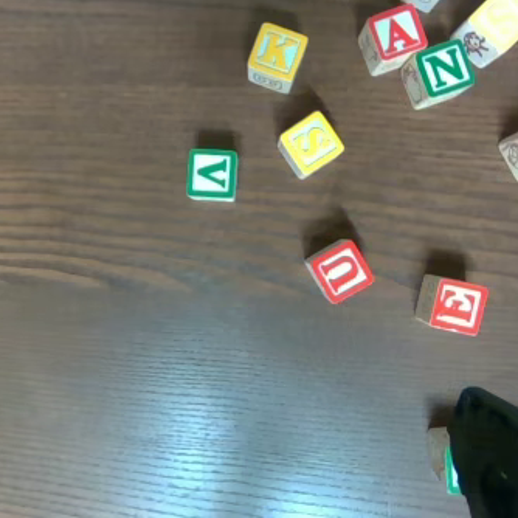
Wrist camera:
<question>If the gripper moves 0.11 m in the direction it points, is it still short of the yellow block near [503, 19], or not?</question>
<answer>Yep</answer>
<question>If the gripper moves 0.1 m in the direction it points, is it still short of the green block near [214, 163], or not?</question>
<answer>Yep</answer>
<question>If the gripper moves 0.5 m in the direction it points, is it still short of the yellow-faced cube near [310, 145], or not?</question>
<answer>Nope</answer>
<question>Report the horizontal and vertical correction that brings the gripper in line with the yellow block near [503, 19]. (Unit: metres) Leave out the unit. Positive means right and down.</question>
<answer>0.181, -0.059</answer>
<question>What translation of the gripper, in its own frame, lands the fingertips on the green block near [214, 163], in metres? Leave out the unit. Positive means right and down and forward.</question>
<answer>0.008, 0.025, 0.235</answer>
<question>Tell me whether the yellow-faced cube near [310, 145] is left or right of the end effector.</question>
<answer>right</answer>
